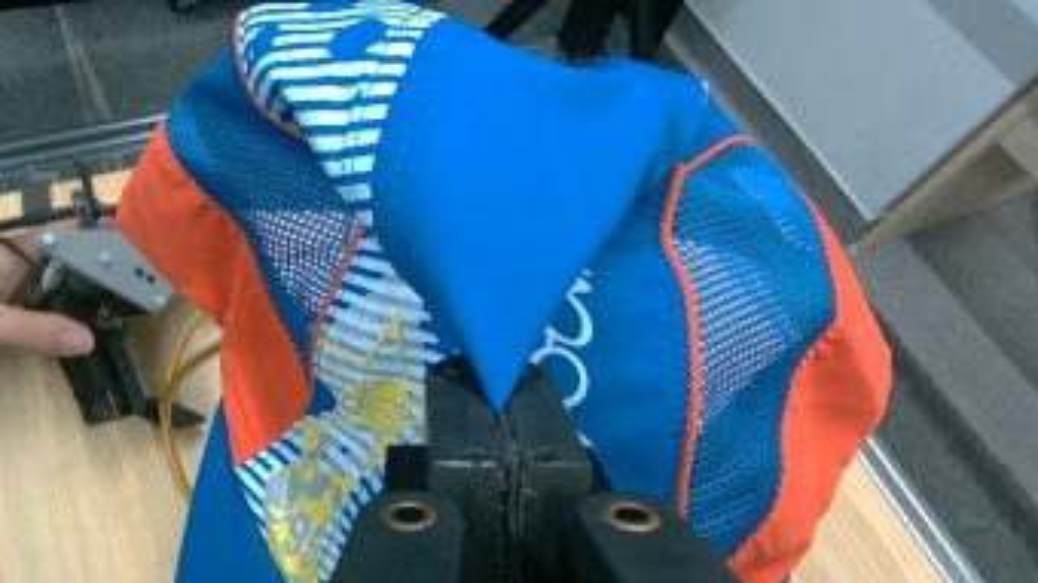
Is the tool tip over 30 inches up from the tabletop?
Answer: No.
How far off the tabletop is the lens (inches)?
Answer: Around 17.3 inches.
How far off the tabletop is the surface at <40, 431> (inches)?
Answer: Around 0.0 inches.
